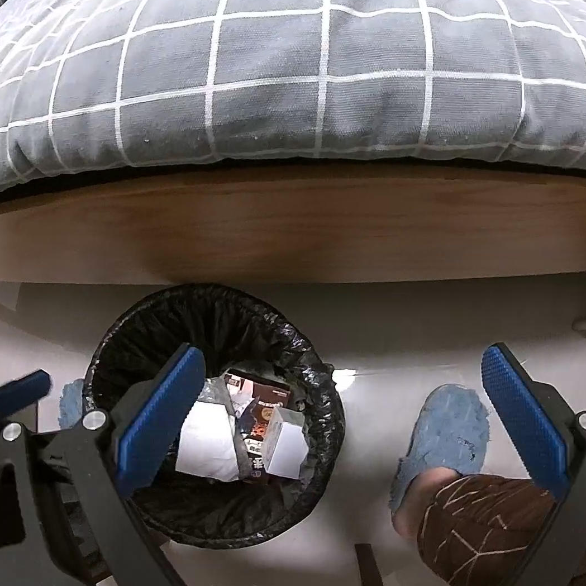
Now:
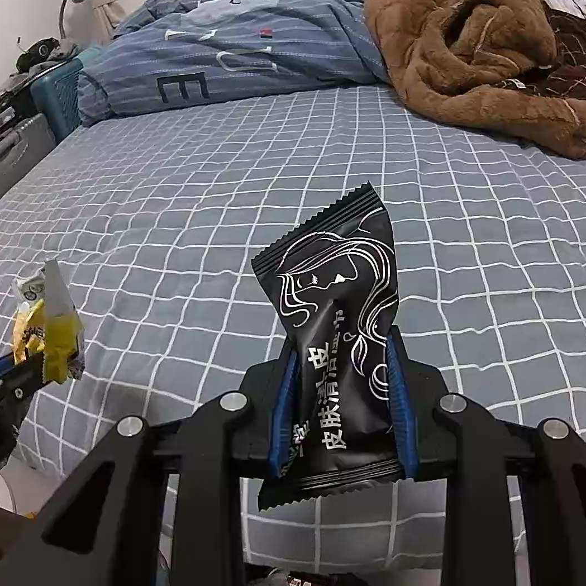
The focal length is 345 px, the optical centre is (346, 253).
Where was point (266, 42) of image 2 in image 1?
out of view
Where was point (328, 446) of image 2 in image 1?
moved
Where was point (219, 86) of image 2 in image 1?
out of view
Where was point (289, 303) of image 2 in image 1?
moved
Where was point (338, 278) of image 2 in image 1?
moved
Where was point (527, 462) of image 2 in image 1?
on the gripper
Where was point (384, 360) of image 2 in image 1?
on the gripper
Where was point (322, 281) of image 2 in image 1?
moved
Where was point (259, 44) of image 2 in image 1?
out of view
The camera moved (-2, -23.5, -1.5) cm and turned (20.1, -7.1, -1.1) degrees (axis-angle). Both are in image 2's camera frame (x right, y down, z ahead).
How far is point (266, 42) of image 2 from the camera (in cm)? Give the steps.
Match in image 1: out of view, so can't triangulate
Estimated depth ≈ 71.7 cm
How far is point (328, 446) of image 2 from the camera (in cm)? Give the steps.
Match in image 1: it moved, so can't triangulate
Estimated depth ≈ 8.9 cm
